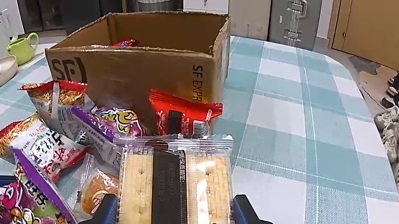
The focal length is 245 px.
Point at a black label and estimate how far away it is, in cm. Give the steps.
Location: (173, 202)
Opposite edges: (152, 190), (186, 190)
Apparent size = 186 - 152 = 34 px
Physical size ≈ 1.7 cm
Distance = focal length · physical size / apparent size = 245 · 1.7 / 34 = 12.2 cm
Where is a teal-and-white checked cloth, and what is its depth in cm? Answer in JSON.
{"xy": [302, 110], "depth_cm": 35.6}
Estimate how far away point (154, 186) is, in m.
0.120
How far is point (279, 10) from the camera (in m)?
1.704
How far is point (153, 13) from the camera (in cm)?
37.8
